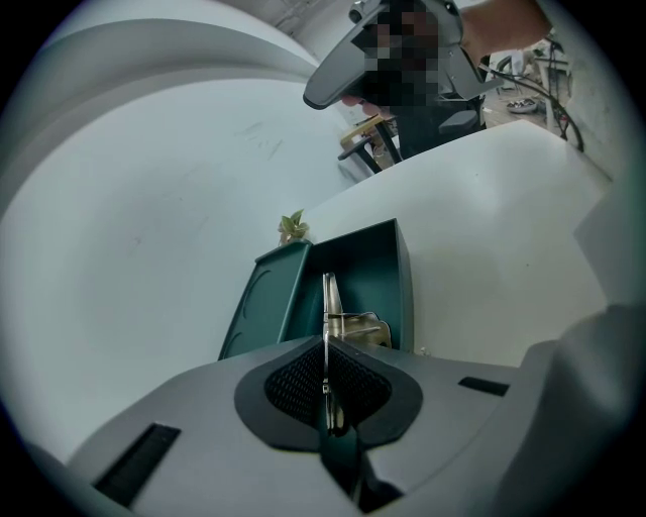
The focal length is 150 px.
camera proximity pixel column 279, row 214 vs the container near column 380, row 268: The container near column 380, row 268.
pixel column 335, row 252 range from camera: 8 inches.
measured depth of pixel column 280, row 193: 15 inches.
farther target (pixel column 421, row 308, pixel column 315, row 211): Pixel column 315, row 211.
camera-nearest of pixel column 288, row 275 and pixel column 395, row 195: Pixel column 288, row 275.
